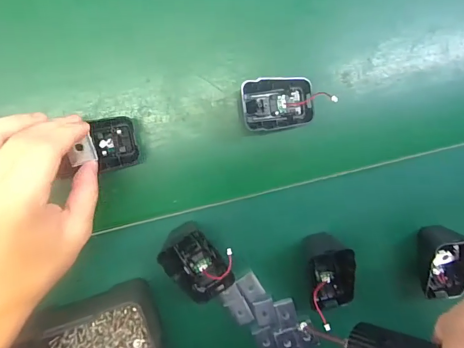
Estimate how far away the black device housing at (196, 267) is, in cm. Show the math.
Opposite edges: (170, 233), (226, 289)
Real size ≈ 7.2 cm
Size in pixels = sqrt((226 - 170)^2 + (289 - 233)^2) = 79 px
Focal length ≈ 360 px
Distance from the camera = focal length * real size / size in pixels = 360 * 7.2 / 79 = 32.8 cm
